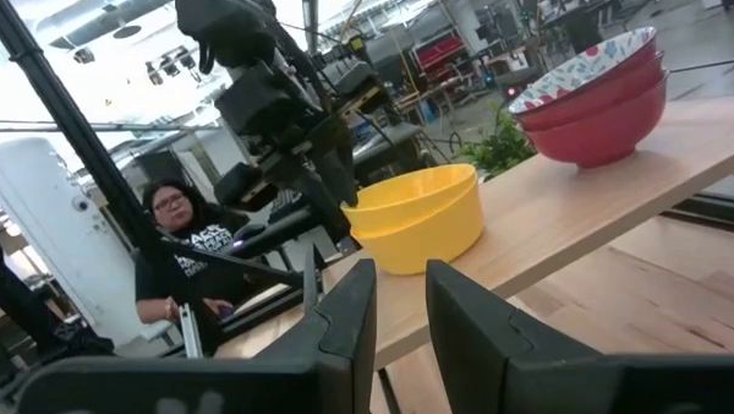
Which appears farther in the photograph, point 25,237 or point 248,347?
point 25,237

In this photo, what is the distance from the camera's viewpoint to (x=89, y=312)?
341.6cm

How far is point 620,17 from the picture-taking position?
3704mm

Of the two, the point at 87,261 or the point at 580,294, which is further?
the point at 87,261

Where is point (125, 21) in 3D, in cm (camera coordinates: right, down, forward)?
(-177.9, -136.4, 285.9)

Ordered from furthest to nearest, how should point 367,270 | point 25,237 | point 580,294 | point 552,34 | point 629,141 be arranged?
1. point 552,34
2. point 25,237
3. point 580,294
4. point 629,141
5. point 367,270

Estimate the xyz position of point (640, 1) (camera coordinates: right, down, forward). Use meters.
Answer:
(2.538, -1.904, 3.664)

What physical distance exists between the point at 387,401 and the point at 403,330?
0.200 m

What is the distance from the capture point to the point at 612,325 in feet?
1.219

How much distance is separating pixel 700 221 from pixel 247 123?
49.6 centimetres

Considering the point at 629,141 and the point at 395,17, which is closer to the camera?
the point at 629,141

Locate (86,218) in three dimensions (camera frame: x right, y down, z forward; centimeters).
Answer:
(-243.8, 10.1, 338.4)

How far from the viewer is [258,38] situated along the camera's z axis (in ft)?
1.153

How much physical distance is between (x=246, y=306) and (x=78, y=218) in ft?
11.011

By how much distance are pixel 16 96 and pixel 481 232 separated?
13.025 ft

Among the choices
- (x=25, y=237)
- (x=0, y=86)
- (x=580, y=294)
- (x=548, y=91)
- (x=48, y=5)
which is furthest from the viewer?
(x=25, y=237)

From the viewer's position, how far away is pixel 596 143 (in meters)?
0.311

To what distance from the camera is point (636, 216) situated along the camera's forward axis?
26.1 centimetres

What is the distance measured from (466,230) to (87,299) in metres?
4.058

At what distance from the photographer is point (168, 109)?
3630 millimetres

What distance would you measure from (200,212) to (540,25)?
11.740ft

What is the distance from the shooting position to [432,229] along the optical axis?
295 mm

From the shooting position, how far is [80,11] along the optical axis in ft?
8.877
